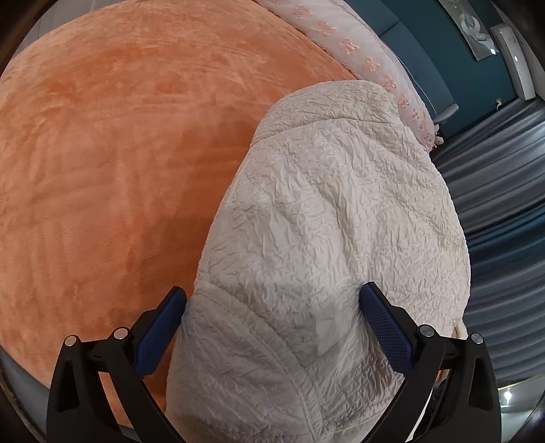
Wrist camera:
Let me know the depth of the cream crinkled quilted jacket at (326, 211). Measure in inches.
roughly 4.6in
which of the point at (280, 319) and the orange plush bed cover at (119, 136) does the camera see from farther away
the orange plush bed cover at (119, 136)
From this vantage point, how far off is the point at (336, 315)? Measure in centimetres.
roughly 9.7cm
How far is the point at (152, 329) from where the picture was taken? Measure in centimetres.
roughly 7.0cm
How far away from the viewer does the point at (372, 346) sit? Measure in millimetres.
roughly 94mm
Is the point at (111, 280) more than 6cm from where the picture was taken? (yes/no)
yes
